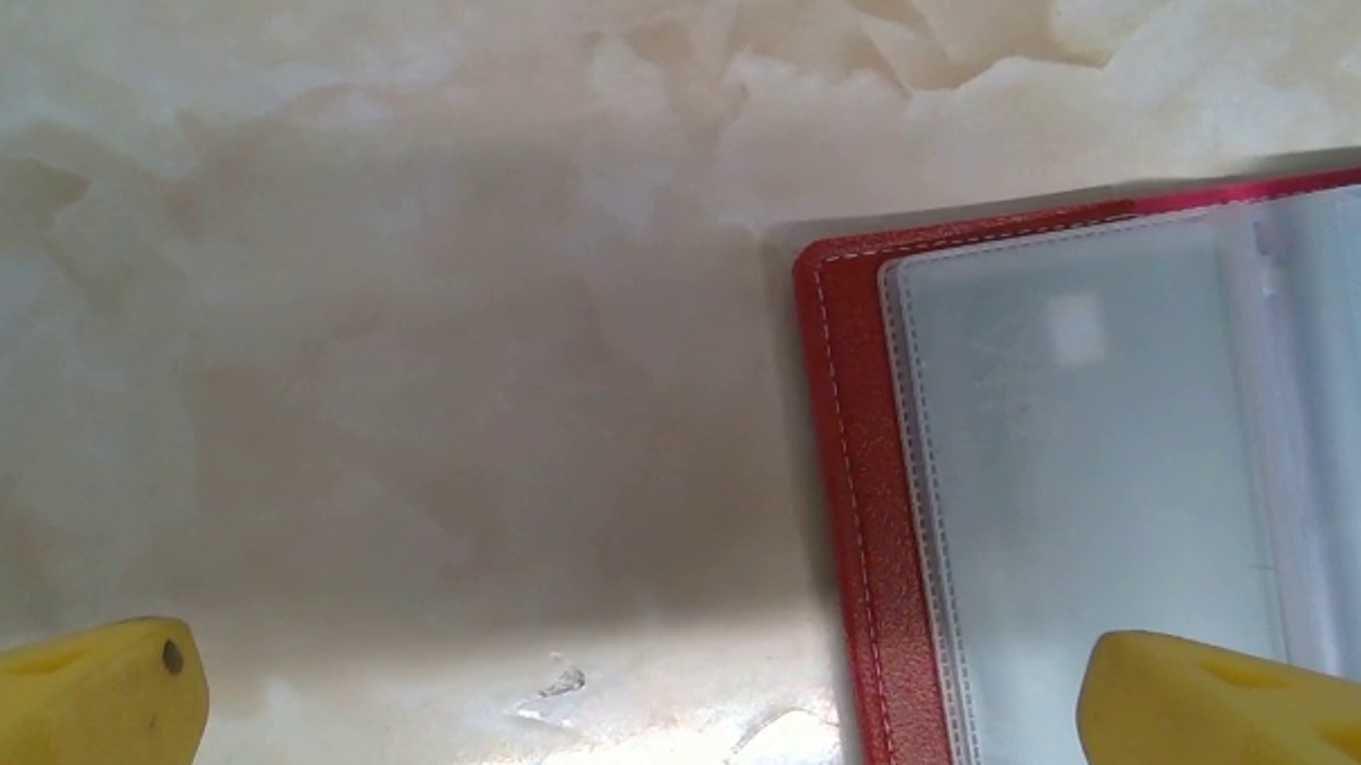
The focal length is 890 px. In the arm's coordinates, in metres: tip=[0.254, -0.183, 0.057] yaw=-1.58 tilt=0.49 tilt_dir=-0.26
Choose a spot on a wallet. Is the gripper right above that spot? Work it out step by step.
Wallet: at (1092, 412)
Spot straight below the gripper: (603, 571)
Error right in the picture ≈ 0.082 m
Error up in the picture ≈ 0.025 m
Picture right, in the arm's axes = (cos(yaw), sin(yaw)) = (cos(-1.58), sin(-1.58)) = (-0.009, -1.000)
Picture up, in the arm's axes = (-sin(yaw), cos(yaw)) = (1.000, -0.009)
Move = error right × picture right + error up × picture up = 0.082 × (-0.009, -1.000) + 0.025 × (1.000, -0.009) = (0.024, -0.082) m
Target = tip + move = (0.254, -0.183) + (0.024, -0.082) = (0.278, -0.265) m
Length of the move = √(0.024² + (-0.082)²) = 0.085 m
Lined up (within 0.02 m)? 0.085 ≥ 0.02, so no
